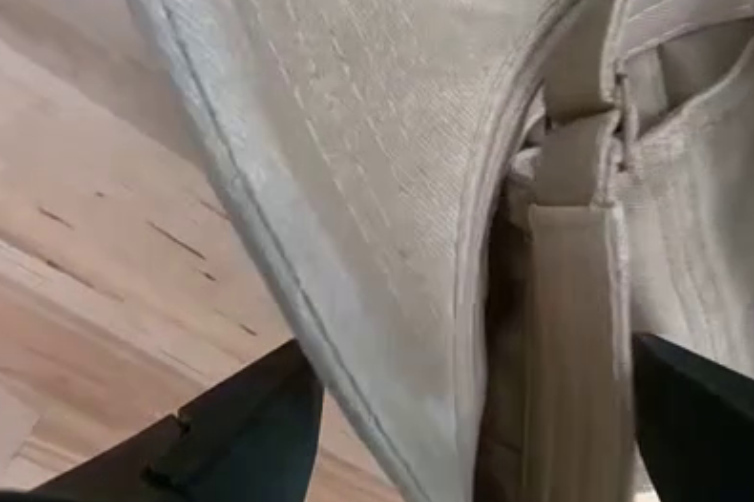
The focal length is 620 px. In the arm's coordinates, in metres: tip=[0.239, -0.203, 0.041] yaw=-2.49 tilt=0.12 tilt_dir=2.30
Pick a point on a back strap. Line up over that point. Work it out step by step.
Back strap: pixel (579, 289)
Spot straight below the gripper: (480, 356)
Gap right in the image: about 0.015 m
Gap up in the image: about 0.015 m
Image right, in the arm's axes = (cos(yaw), sin(yaw)) = (cos(-2.49), sin(-2.49)) = (-0.795, -0.606)
Image up, in the arm's axes = (-sin(yaw), cos(yaw)) = (0.606, -0.795)
Move = gap right * image right + gap up * image up = 0.015 * (-0.795, -0.606) + 0.015 * (0.606, -0.795) = (-0.003, -0.021) m
New position = tip + move = (0.239, -0.203) + (-0.003, -0.021) = (0.236, -0.224) m
Distance to move = sqrt((-0.003)^2 + (-0.021)^2) = 0.021 m
Lined up before the move (within 0.02 m)? 0.021 >= 0.02, so no
